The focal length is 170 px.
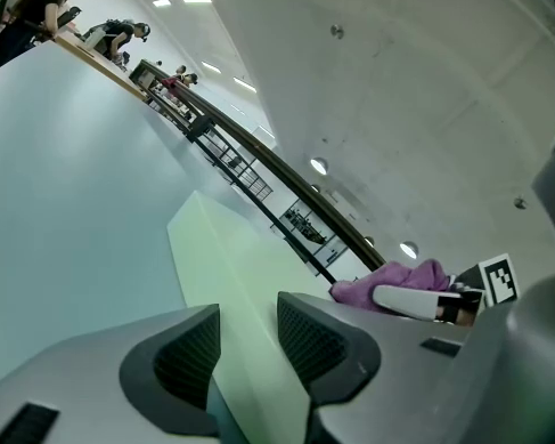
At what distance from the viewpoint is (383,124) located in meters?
2.986

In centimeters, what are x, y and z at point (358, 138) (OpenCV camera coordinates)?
(202.5, -199.8, 383.1)

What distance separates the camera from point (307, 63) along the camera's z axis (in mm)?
2518

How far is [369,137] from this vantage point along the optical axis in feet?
11.654

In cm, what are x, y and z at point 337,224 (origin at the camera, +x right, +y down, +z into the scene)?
(27.7, 1.2, 78.2)

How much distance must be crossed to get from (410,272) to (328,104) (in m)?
4.301

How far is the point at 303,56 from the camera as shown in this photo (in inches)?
93.10

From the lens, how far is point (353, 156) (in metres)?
4.528

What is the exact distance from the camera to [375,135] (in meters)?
3.390

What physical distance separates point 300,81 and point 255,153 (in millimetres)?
3319

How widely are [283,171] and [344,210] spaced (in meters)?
6.431

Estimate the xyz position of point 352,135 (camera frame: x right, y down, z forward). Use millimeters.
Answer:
(1903, -2101, 3866)

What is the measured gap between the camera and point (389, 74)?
78.44 inches

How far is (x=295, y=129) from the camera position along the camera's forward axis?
444.4cm

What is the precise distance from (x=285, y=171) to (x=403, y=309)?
74.8 centimetres

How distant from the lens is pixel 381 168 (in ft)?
13.631

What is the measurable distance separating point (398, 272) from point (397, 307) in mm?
49
